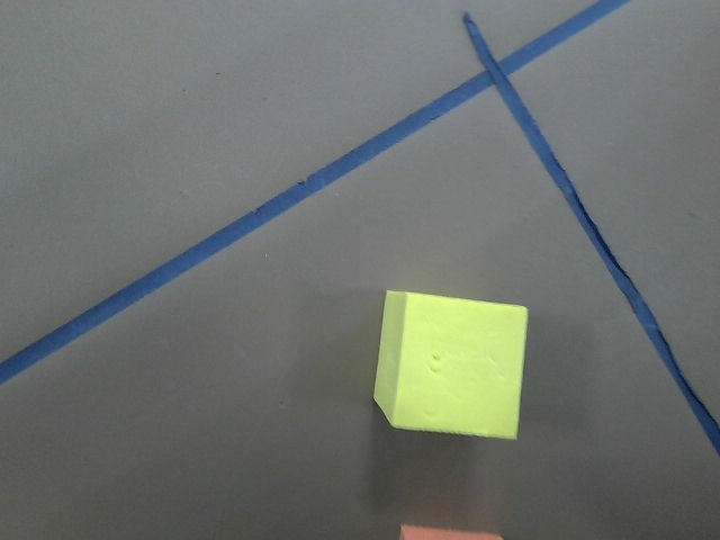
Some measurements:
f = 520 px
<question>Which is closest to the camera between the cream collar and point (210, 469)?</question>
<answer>I can't answer that: there isn't a cream collar in the photo.</answer>
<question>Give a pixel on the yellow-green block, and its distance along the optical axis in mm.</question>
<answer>(450, 365), 236 mm</answer>
